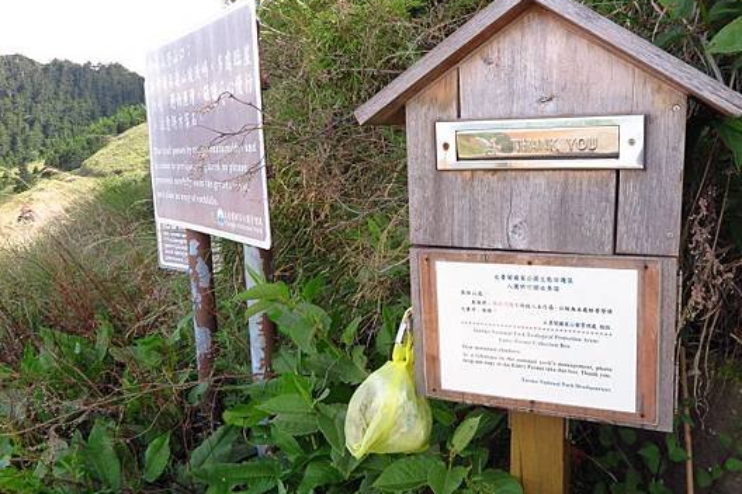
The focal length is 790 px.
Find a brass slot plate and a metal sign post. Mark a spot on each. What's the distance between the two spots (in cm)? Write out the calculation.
Brass slot plate: at (541, 143), depth ≈ 114.7 cm
Metal sign post: at (210, 157), depth ≈ 194.9 cm
Offset in the image plane ≈ 69.4 cm
Depth offset = 194.9 − 114.7 = 80.2 cm
Total distance = √(offset in the image plane² + depth offset²) = √(69.4² + 80.2²) = 106.1 cm
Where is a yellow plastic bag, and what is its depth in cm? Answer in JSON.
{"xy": [389, 406], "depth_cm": 126.0}
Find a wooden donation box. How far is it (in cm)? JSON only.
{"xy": [547, 209], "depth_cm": 117.4}
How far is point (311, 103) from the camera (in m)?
2.263
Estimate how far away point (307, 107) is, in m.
2.306
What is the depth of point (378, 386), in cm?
128.3
